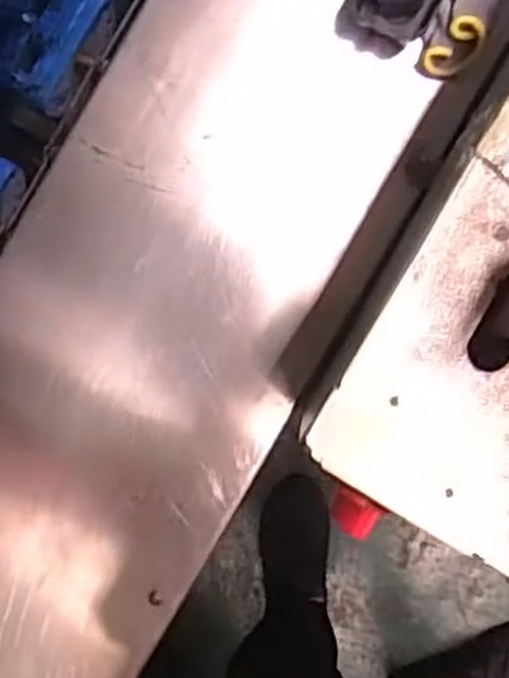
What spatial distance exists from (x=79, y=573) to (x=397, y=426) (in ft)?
0.927

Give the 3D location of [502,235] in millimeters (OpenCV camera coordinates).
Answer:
(116, -49, 392)

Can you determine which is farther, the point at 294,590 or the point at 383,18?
the point at 294,590

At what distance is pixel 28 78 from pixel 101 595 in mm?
370

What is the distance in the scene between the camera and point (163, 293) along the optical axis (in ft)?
1.833

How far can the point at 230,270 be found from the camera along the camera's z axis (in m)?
0.556

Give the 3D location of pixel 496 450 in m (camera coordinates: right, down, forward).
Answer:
(0.112, 0.052, 0.393)

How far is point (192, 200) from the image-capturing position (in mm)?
556

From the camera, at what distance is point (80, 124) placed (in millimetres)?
562

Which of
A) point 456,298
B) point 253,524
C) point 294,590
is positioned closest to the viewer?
point 456,298

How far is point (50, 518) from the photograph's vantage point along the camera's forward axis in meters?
0.574

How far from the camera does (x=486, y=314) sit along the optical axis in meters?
0.392

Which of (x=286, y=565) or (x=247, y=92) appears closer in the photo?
(x=247, y=92)

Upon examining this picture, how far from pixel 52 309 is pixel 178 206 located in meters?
0.111

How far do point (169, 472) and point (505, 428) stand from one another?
0.249 meters

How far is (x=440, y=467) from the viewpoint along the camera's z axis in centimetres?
39.4

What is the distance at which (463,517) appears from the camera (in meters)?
0.393

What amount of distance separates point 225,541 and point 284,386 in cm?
77.7

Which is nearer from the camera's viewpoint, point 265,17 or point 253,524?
point 265,17

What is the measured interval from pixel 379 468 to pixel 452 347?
6.6cm

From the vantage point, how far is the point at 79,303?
0.561 meters

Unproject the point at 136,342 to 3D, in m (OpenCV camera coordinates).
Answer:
(-0.080, 0.002, 0.560)

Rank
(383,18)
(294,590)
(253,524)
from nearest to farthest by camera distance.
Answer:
(383,18)
(294,590)
(253,524)
